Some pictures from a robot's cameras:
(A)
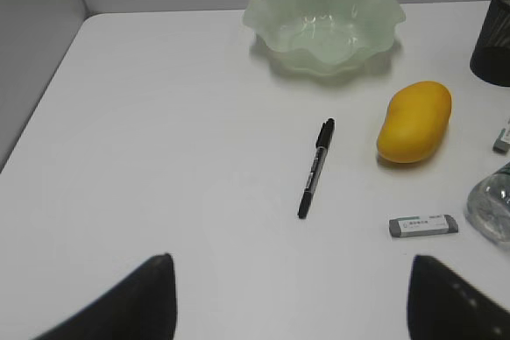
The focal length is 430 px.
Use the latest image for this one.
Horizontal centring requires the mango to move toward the left.
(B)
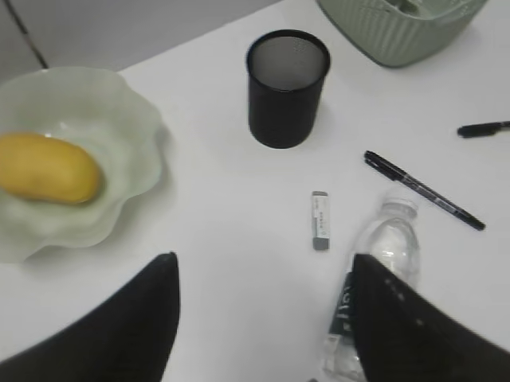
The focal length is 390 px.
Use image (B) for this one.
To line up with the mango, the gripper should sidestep left.
